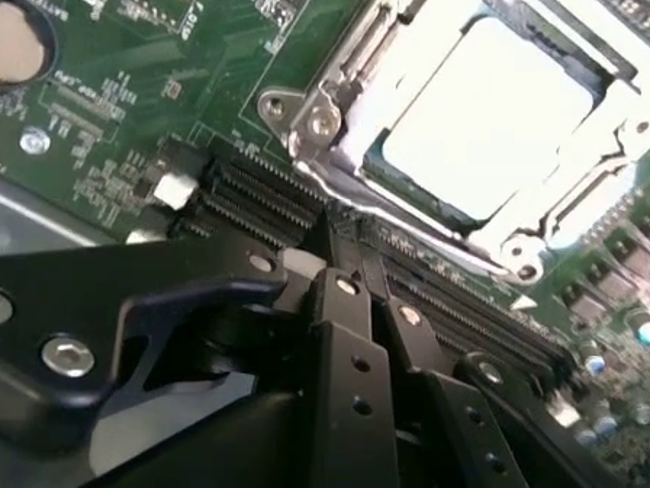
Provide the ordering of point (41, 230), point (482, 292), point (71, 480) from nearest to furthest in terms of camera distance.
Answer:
point (71, 480), point (41, 230), point (482, 292)

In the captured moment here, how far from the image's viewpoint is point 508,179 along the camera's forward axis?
0.160 m

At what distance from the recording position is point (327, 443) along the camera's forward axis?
7.1 centimetres

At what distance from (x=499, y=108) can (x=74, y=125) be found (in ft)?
0.376

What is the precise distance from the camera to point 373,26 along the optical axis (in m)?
0.141

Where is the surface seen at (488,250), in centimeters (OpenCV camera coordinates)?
(4.8, 0.2, 17.3)

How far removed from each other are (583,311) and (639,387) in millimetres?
51

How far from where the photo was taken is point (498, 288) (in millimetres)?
187

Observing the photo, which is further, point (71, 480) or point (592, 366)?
point (592, 366)

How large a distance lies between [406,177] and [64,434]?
0.388 ft

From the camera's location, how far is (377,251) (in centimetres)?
15.0

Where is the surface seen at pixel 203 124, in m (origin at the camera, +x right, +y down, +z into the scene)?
(-0.033, -0.033, 0.160)

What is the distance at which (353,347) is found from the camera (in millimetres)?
96

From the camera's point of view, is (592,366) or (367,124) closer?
(367,124)

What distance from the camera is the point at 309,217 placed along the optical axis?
0.173 metres

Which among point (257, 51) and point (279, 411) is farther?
point (257, 51)

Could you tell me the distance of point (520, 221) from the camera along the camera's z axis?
16.8 cm

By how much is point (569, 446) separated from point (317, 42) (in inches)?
4.29

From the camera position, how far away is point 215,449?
70 millimetres

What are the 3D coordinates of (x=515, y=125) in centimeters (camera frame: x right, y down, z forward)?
(4.9, -3.0, 15.2)

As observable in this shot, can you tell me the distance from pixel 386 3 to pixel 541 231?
0.080 m

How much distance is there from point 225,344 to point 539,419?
0.198ft

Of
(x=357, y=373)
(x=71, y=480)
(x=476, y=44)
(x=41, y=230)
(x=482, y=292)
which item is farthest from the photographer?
(x=482, y=292)
